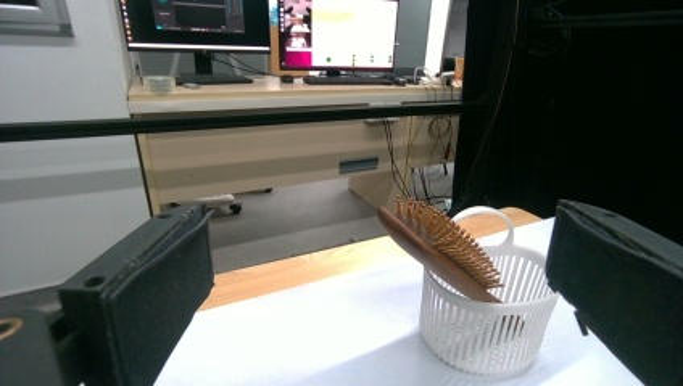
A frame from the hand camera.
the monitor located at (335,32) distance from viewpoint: 1707 millimeters
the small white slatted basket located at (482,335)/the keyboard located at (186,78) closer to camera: The small white slatted basket
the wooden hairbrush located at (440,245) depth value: 270 millimeters
